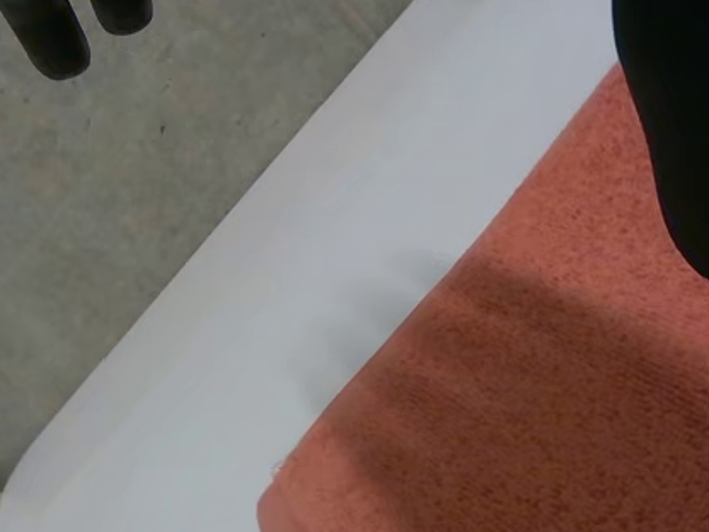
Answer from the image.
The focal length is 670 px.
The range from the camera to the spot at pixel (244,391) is 0.372 m.
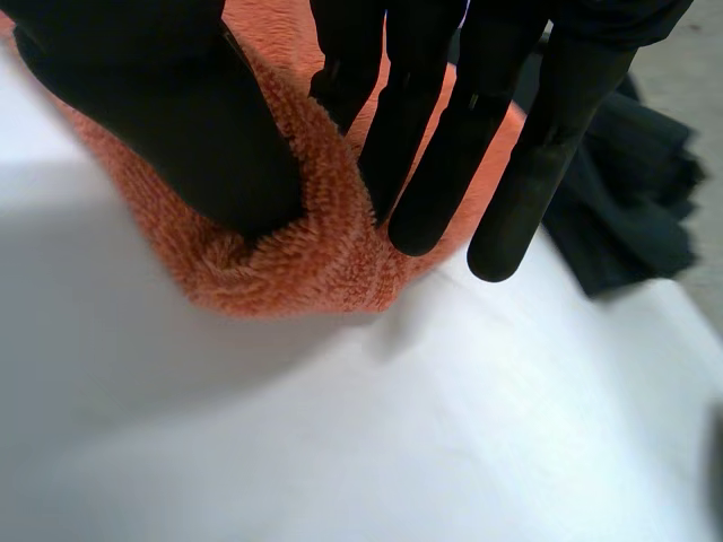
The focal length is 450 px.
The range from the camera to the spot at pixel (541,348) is 0.226 m.
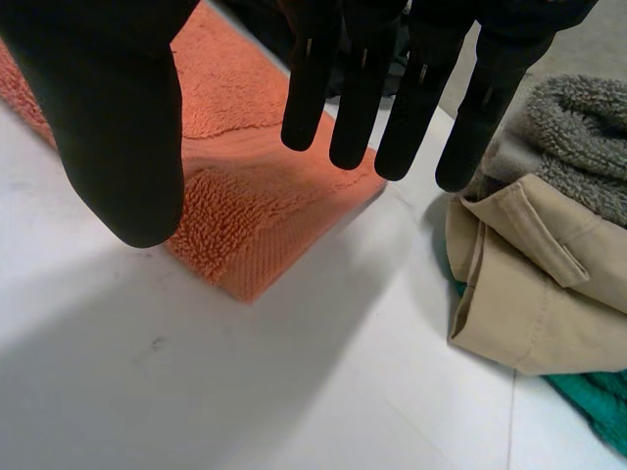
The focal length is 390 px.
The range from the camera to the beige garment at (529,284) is 0.185 m.
